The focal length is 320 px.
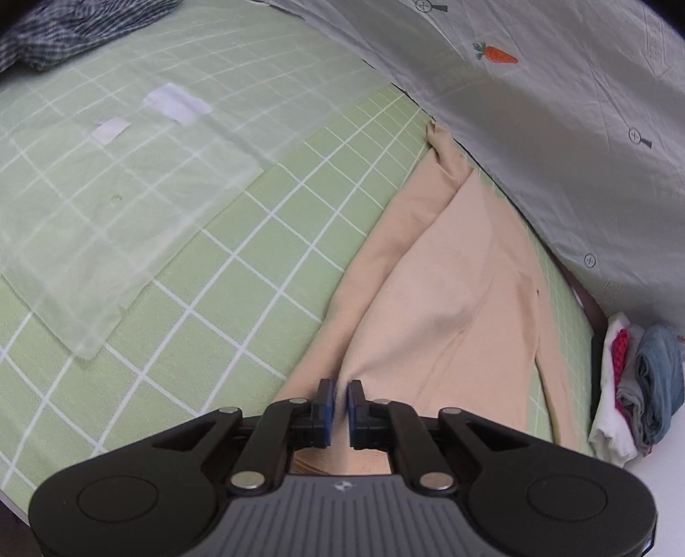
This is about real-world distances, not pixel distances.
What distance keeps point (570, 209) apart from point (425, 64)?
1.269ft

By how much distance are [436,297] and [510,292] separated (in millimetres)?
204

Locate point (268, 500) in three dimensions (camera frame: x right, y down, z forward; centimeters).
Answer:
(-1.4, 3.7, 5.3)

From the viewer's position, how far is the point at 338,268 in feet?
0.774

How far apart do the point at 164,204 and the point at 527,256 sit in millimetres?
521

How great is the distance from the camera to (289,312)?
7.98 inches

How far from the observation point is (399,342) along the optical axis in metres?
0.199

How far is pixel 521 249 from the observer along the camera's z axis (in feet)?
1.514

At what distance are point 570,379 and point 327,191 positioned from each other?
504 millimetres

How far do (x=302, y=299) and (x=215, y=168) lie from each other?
4.65 inches

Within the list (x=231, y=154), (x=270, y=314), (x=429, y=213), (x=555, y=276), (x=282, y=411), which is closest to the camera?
(x=282, y=411)

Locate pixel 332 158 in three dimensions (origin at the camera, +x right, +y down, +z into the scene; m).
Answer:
(-0.010, -0.145, 0.276)

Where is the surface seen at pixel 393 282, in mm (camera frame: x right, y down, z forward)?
(36, -22, 225)

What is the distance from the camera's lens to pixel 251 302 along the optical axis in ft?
0.623

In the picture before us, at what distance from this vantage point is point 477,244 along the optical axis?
31.6 centimetres

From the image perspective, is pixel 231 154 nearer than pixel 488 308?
Yes

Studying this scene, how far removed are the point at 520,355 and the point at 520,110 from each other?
1.330 feet

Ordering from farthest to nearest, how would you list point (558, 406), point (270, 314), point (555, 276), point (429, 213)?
point (555, 276), point (558, 406), point (429, 213), point (270, 314)

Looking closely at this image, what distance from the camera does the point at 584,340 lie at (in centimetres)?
57.1

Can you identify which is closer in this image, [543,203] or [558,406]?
[558,406]

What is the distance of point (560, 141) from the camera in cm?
39.9

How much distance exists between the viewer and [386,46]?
409mm

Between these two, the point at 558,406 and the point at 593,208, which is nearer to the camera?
the point at 558,406
